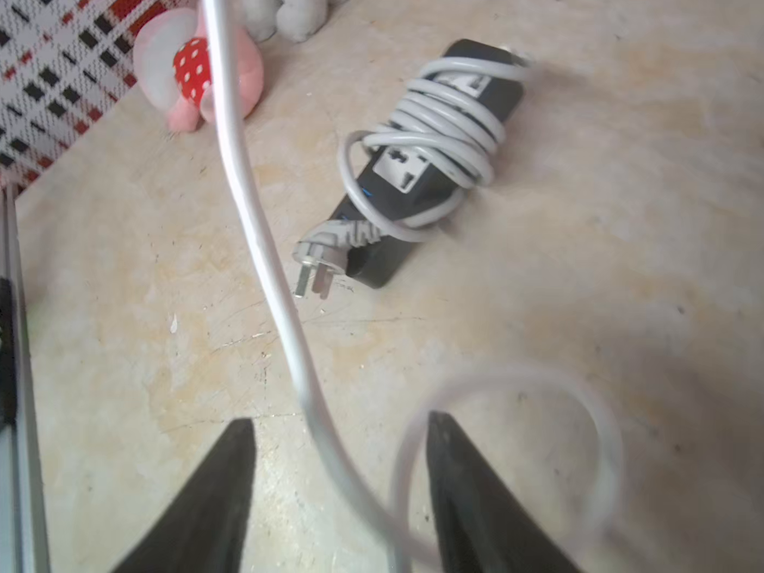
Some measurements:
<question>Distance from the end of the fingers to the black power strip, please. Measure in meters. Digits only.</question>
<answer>0.162</answer>
